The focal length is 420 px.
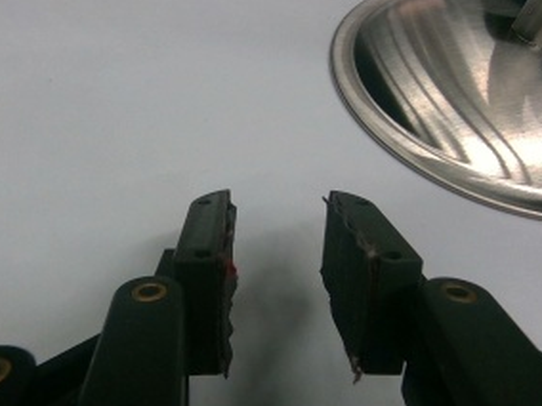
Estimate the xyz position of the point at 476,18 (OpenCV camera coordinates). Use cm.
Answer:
(9.3, -8.4, 19.6)

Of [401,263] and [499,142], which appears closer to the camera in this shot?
[401,263]

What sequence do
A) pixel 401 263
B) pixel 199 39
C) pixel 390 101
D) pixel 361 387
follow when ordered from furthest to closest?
pixel 199 39, pixel 390 101, pixel 361 387, pixel 401 263

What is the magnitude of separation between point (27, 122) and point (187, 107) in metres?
0.059

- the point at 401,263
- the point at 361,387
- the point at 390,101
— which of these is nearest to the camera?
the point at 401,263

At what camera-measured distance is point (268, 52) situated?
18.1 centimetres

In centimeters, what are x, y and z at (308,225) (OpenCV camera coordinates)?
(1.1, 0.7, 13.0)

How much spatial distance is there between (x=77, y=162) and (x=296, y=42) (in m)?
0.108

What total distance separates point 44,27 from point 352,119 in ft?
0.469

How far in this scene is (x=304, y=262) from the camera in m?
0.122

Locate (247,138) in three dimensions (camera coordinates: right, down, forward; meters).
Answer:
(-0.009, -0.023, 0.150)

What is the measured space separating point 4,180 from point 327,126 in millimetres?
114

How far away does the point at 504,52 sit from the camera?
17.8 cm

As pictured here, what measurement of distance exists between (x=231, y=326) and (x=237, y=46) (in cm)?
12.5

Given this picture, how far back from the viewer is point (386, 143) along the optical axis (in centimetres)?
14.9

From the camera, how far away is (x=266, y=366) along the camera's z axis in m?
0.104

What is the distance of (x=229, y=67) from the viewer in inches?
6.82

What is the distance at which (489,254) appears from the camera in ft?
0.420

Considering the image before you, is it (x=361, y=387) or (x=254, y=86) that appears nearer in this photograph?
(x=361, y=387)

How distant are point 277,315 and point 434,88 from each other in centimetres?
11.2

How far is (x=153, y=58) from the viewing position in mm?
173

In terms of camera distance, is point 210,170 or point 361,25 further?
point 361,25

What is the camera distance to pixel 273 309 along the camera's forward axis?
0.370 ft
